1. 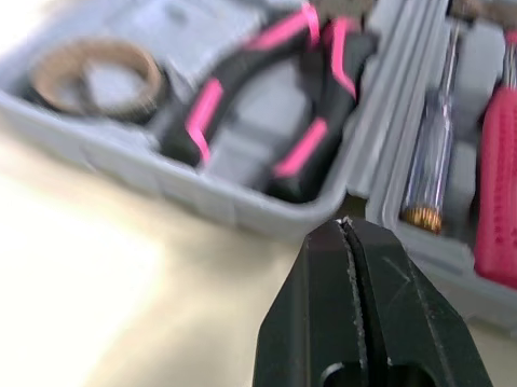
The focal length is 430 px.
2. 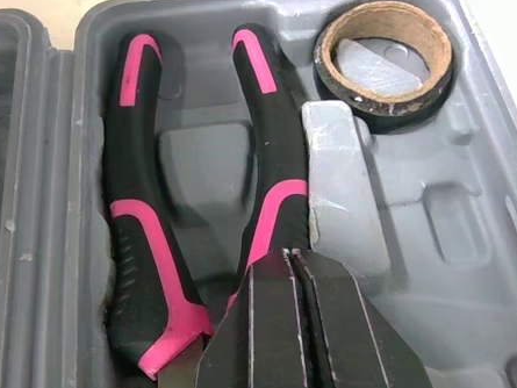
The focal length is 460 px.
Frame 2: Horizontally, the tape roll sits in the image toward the right.
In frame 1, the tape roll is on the left.
